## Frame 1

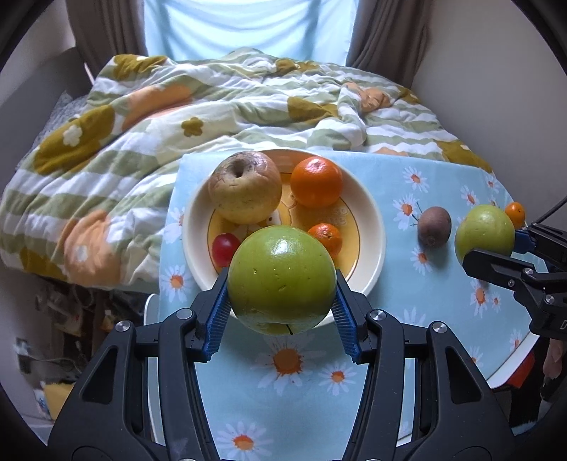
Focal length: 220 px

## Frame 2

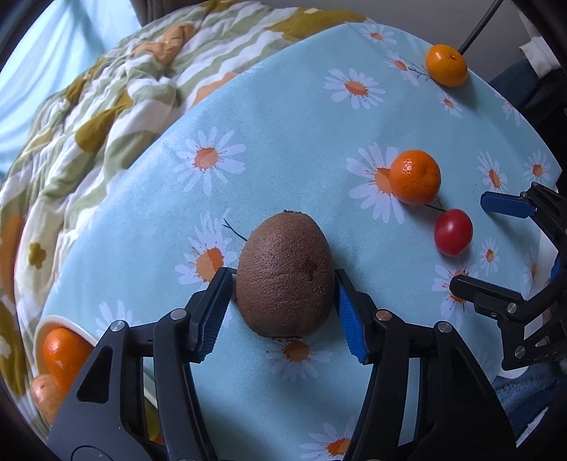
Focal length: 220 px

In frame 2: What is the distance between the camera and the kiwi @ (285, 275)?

It's about 0.092 m away.

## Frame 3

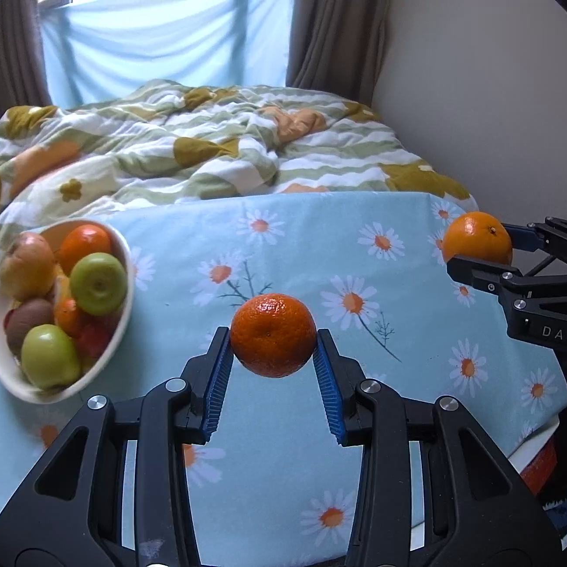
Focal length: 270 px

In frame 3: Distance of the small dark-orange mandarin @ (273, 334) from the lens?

Roughly 0.101 m from the viewpoint.

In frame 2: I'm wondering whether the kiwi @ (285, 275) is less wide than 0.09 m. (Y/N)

Y

